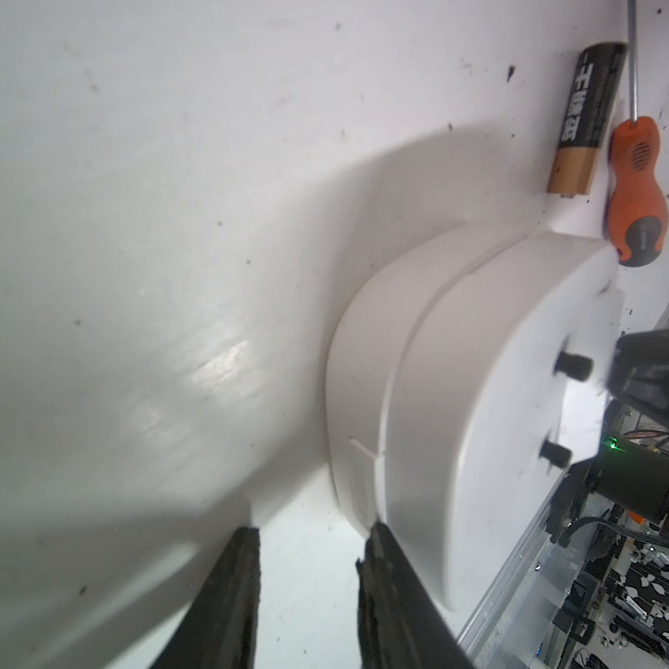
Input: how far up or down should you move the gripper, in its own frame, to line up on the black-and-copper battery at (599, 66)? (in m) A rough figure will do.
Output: Move the gripper 0.11 m up.
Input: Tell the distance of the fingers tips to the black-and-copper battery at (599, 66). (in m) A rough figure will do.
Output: Looks like 0.18 m.
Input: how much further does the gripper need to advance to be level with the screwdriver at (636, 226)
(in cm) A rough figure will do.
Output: Approx. 14 cm.
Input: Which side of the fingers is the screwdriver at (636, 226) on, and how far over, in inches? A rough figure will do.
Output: That's 7 in right.
